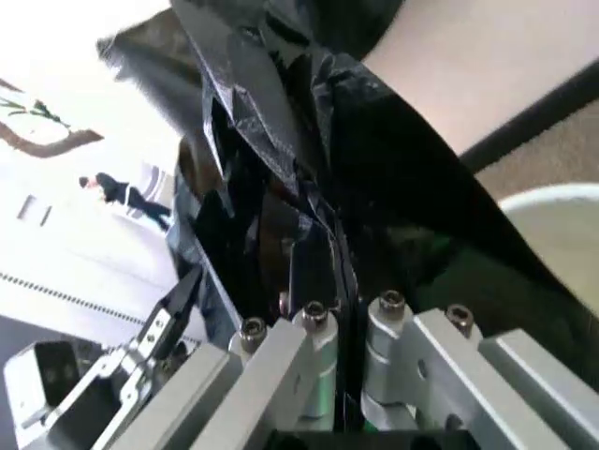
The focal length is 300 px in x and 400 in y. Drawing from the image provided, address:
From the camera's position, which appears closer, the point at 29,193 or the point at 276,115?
the point at 276,115

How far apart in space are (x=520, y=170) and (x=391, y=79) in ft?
0.877

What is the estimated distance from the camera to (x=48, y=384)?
0.228m

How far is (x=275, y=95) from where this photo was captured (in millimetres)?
122

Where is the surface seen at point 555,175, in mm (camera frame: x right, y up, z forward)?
(416, 63, 481)

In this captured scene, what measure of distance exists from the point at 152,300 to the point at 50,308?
34.9 centimetres

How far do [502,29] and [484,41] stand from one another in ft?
0.073

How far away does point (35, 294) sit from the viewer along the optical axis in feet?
3.626

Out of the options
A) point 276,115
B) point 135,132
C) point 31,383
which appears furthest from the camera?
point 135,132

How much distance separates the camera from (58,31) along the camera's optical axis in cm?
50.9

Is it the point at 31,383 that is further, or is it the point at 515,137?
the point at 515,137

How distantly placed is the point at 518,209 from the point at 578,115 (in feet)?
1.179

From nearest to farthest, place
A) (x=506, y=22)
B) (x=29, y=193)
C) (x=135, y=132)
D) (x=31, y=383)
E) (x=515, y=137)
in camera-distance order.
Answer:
(x=31, y=383) → (x=506, y=22) → (x=515, y=137) → (x=135, y=132) → (x=29, y=193)

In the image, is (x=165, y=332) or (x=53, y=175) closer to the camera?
(x=165, y=332)

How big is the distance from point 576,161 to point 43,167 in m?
1.518

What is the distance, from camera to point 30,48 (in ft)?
1.759

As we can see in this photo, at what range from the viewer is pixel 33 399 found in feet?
0.726

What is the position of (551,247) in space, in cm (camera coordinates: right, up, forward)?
(23.0, -1.3, 26.9)

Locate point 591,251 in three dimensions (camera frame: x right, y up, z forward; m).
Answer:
(0.246, -0.015, 0.250)

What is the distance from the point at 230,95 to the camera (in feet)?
0.419

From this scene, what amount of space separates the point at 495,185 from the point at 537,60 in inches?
6.99

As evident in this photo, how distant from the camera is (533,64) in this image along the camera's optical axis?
439 mm

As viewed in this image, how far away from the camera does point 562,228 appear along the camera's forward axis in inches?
9.76
